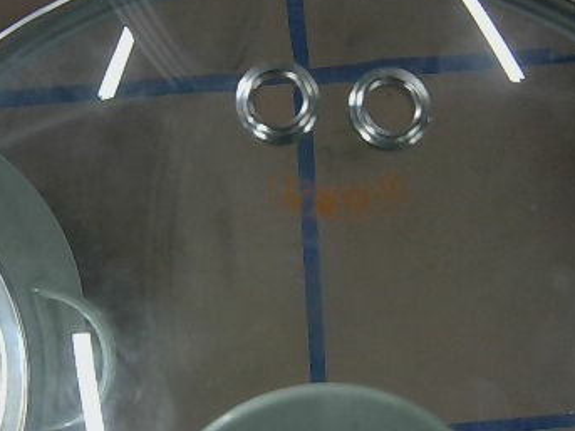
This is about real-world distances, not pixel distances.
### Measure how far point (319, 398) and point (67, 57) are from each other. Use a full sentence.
Measured point to point, point (319, 398) and point (67, 57) are 9.6 cm apart.

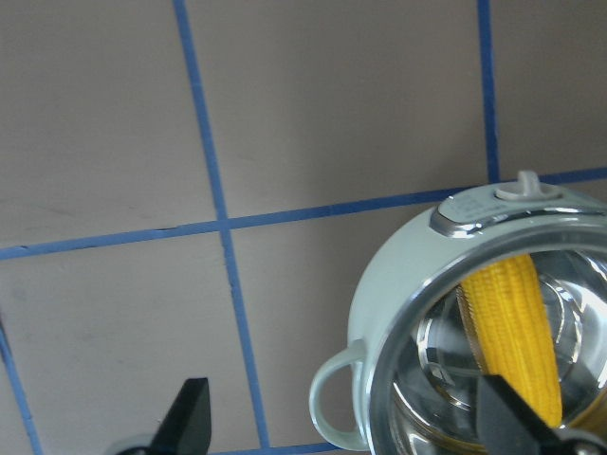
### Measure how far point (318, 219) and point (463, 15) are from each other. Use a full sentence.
Measured point to point, point (318, 219) and point (463, 15) are 20.2 cm apart.

